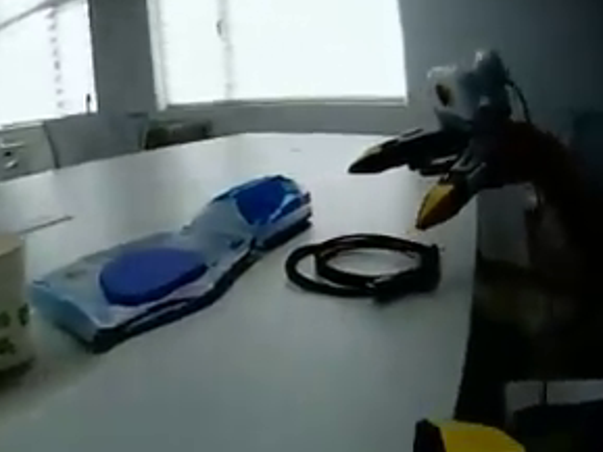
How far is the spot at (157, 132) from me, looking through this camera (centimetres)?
242 cm
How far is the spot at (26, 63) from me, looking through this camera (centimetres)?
343 cm
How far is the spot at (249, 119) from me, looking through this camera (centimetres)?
276 cm
